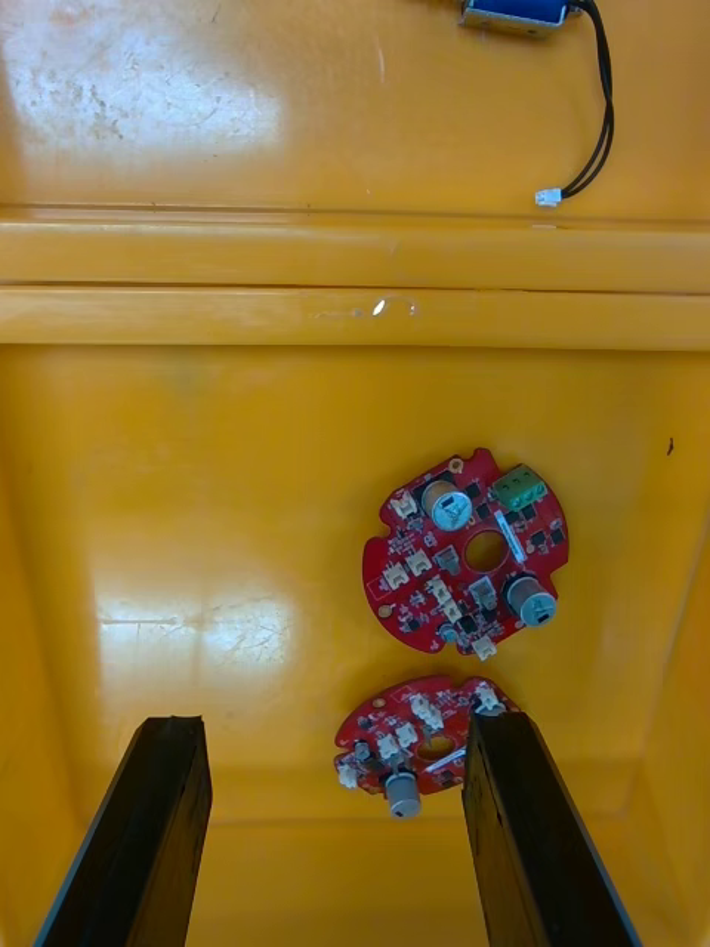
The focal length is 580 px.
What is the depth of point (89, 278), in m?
0.151
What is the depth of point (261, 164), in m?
0.198
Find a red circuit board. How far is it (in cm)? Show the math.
Pixel: (539, 537)
Edges: (383, 624), (546, 484)
Apparent size = sqrt((546 - 383)^2 + (624 - 484)^2) = 215 px
Physical size: about 8.9 cm
Depth = focal length * physical size / apparent size = 580 * 8.9 / 215 = 24.0 cm
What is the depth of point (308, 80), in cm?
18.9
